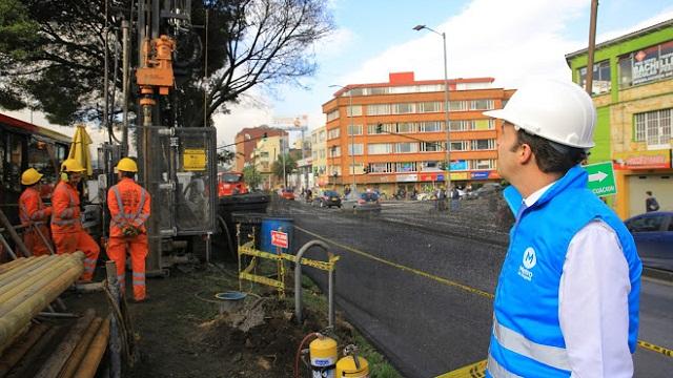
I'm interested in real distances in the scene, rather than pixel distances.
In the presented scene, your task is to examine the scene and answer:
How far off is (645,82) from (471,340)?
2551 cm

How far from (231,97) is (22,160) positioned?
12.4 metres

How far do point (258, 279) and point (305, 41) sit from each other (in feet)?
54.6

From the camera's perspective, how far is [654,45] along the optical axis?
1011 inches

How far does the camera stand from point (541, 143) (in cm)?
184

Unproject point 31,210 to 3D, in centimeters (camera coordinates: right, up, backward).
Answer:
(-507, -36, -854)

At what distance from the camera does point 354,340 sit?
5.64 meters

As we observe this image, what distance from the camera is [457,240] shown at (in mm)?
15508

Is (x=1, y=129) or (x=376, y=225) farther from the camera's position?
(x=376, y=225)

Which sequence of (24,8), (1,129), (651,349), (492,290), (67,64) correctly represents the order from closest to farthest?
(651,349) < (492,290) < (1,129) < (24,8) < (67,64)

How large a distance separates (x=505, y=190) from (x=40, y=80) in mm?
21047

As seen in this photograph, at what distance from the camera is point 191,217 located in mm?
9070

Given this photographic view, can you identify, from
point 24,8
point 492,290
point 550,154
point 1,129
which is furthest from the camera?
point 24,8

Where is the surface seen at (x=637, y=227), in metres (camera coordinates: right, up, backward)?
(7.96, -1.01, -13.58)

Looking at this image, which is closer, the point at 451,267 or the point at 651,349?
the point at 651,349

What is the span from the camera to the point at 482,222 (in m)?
22.1

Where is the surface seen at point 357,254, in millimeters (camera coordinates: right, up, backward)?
(494, -1584, -12391)

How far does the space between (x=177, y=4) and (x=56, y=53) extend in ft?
38.7

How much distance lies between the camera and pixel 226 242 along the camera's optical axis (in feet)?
37.6

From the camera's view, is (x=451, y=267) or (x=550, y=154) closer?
(x=550, y=154)

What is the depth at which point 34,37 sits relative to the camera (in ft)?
39.8

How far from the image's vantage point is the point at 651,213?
13.6 m

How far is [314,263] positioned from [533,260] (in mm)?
4163
